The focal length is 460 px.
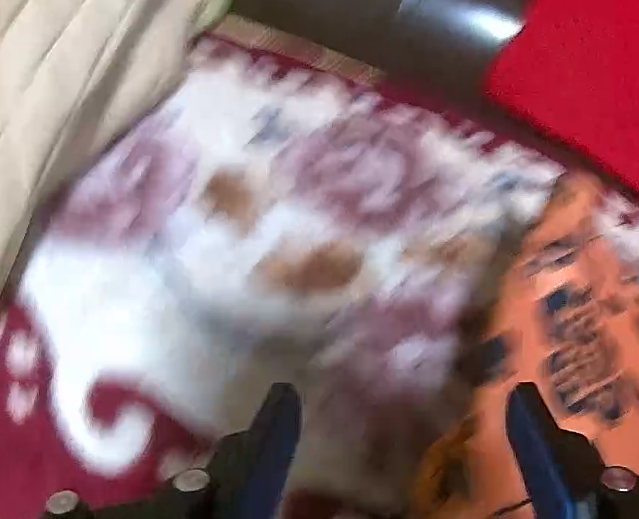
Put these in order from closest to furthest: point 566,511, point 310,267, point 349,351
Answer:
point 566,511 → point 349,351 → point 310,267

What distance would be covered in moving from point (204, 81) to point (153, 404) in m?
0.286

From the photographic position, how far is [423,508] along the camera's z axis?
0.484 ft

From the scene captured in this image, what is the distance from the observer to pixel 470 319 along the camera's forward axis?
24.2 centimetres

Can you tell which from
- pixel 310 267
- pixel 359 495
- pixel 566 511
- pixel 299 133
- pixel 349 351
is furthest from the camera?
pixel 299 133

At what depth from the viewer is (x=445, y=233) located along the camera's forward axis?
0.934 feet

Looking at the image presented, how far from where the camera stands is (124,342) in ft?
0.676

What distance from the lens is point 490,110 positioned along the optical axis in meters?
0.420

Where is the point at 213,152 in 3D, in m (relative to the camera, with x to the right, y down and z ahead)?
(-0.077, -0.075, 0.309)

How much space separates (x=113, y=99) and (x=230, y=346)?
0.639 feet

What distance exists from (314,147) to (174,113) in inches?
4.63

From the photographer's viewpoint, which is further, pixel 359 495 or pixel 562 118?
pixel 562 118

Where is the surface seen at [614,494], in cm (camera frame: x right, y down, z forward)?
(5.1, 4.2, 6.0)

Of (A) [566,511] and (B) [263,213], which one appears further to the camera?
(B) [263,213]

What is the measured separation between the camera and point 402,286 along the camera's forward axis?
0.826 feet

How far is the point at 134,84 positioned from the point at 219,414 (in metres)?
0.238

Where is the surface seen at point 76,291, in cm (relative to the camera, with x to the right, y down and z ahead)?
(-13.1, 1.6, 21.8)

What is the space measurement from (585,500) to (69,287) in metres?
0.242

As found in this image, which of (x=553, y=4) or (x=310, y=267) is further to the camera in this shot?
(x=553, y=4)

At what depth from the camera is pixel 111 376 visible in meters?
0.195

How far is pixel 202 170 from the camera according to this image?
295 millimetres

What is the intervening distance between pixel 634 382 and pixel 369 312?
15.6 centimetres

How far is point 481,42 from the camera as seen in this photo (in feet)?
1.322
